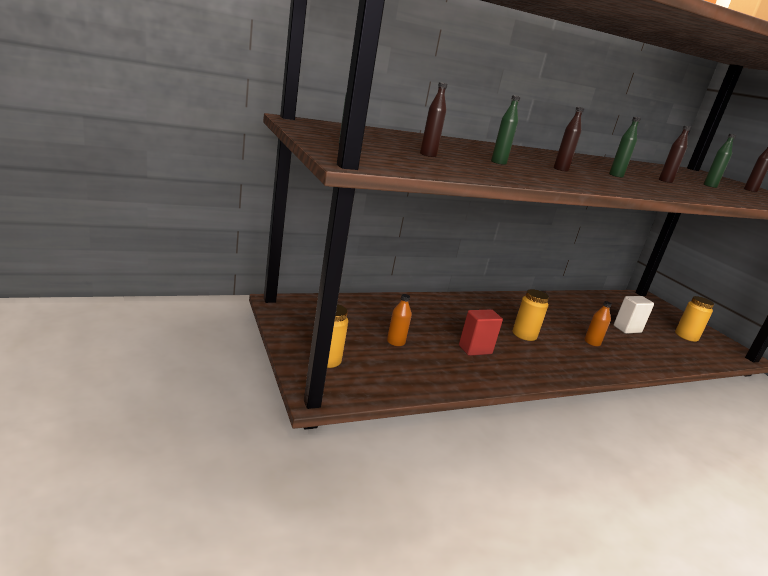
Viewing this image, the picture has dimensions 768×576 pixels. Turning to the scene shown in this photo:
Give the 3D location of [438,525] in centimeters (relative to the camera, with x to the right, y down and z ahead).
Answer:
(15.6, 68.0, 150.0)

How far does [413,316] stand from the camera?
97.41 inches

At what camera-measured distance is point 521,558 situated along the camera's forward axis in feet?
4.749

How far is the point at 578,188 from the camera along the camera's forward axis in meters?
1.768

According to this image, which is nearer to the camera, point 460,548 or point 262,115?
point 460,548

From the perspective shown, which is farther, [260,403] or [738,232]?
[738,232]

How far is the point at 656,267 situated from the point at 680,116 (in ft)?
2.951

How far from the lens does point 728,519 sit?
173.4 centimetres

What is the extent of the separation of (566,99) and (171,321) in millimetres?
2240

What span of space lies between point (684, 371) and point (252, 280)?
209.4cm

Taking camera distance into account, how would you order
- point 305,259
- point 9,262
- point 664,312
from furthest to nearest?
point 664,312, point 305,259, point 9,262

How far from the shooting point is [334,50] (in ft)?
7.259

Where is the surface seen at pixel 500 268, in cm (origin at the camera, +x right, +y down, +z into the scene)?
(69.0, -11.5, 309.9)

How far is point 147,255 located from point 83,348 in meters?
0.516

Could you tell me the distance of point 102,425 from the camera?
1.620 m

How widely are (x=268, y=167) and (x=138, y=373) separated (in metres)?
1.024

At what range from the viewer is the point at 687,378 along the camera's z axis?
7.965 feet

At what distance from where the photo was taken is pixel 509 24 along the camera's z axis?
244.8 centimetres

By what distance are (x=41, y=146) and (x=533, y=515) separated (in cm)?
217.3

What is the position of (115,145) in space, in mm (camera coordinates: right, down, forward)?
(-1061, -563, 2068)

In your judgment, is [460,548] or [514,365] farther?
[514,365]

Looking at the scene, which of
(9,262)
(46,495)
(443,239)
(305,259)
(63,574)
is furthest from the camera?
(443,239)

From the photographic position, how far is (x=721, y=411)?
2360 millimetres
